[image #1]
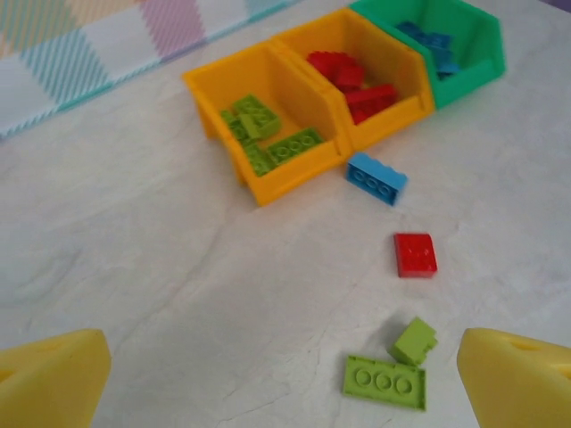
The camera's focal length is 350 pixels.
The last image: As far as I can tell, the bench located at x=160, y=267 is 36.2 centimeters from the camera.
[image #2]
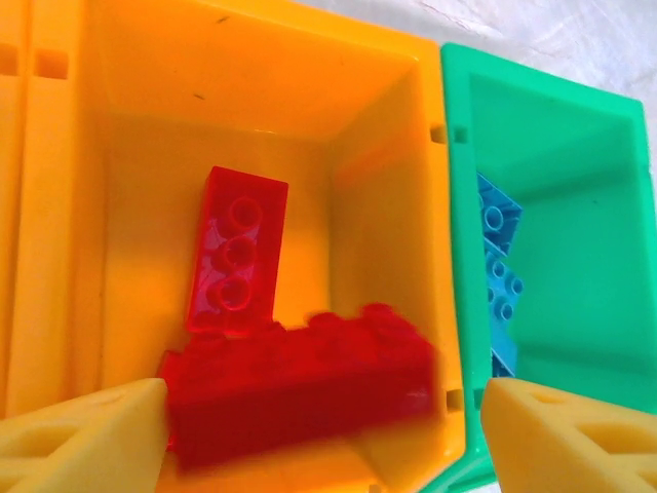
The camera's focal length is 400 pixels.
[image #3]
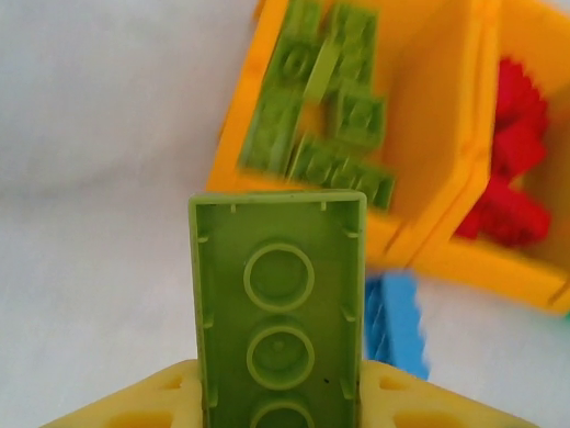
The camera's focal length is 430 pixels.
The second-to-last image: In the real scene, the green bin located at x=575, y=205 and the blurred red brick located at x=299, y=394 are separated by 18.6 centimeters, point to point.
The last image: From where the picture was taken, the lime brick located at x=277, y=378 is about 7.9 centimeters away.
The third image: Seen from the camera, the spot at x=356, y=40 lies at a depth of 28.3 centimeters.
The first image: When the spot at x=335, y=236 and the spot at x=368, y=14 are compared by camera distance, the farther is the spot at x=368, y=14.
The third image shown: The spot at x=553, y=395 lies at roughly 29.6 centimeters from the camera.
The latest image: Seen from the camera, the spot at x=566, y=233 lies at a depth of 28.2 centimeters.
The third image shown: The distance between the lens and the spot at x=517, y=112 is 30.1 centimeters.
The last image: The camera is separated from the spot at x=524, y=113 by 30.4 centimeters.
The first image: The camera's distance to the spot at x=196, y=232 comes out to 38.1 centimeters.
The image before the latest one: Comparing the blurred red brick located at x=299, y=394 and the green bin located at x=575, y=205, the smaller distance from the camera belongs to the blurred red brick.
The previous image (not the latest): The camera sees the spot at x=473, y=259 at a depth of 13.6 centimeters.
